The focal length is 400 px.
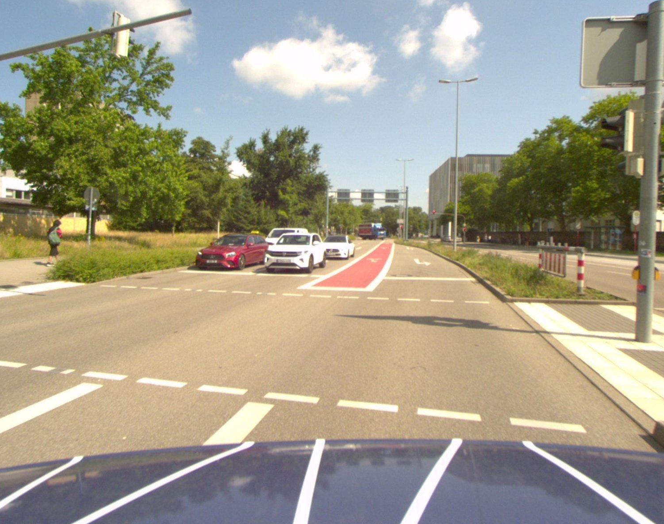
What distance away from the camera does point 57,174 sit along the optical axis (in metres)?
21.1

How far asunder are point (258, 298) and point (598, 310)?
746 centimetres

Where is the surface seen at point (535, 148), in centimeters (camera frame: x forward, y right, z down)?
(6099, 3064, -1728)

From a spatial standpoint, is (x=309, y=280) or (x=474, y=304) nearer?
(x=474, y=304)

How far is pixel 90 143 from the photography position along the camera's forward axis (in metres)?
22.6

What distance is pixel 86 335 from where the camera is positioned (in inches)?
260

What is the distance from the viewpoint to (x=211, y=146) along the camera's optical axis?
139 feet

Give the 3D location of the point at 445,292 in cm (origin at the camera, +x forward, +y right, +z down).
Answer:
(1161, 317, 84)

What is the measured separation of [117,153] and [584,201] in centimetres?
4540

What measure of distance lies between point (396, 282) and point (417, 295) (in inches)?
115

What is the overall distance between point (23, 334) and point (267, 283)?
708 centimetres

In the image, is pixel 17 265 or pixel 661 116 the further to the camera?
pixel 17 265

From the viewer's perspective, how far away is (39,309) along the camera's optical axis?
8647 mm

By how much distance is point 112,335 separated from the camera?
6.56 m

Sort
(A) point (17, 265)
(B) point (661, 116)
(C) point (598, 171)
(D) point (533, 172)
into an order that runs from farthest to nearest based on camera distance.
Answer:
(D) point (533, 172) → (C) point (598, 171) → (A) point (17, 265) → (B) point (661, 116)

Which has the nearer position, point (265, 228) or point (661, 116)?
point (661, 116)

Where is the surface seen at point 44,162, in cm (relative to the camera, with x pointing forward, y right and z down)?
(2250, -1663, -578)

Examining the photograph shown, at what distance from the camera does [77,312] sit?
840 centimetres

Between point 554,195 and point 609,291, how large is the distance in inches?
1754

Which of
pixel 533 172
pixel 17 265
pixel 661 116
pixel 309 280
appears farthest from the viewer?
pixel 533 172

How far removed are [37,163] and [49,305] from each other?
18.7 metres

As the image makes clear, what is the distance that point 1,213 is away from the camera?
2917 centimetres

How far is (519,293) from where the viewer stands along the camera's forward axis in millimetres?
10331
